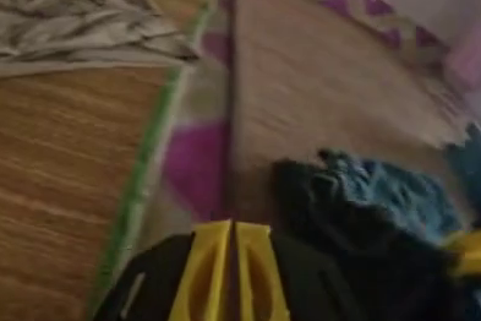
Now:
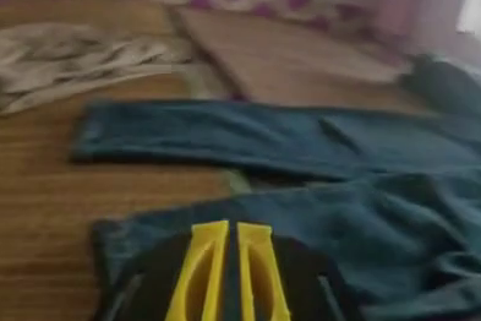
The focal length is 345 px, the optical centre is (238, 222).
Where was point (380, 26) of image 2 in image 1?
[454, 67]
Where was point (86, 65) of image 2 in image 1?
[42, 37]
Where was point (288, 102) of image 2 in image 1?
[288, 155]
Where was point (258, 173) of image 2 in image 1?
hidden
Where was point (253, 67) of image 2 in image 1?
[278, 82]
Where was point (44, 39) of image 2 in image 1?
out of view
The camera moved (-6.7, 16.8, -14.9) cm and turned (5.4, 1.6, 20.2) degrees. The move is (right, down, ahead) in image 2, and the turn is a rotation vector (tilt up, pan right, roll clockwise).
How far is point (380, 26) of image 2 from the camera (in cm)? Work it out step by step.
Same point in image 1: (454, 67)
Lens distortion: too large to triangulate
Depth ≈ 192.9 cm
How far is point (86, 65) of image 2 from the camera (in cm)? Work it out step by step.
Same point in image 1: (42, 37)
Lens distortion: too large to triangulate
Depth ≈ 52.4 cm
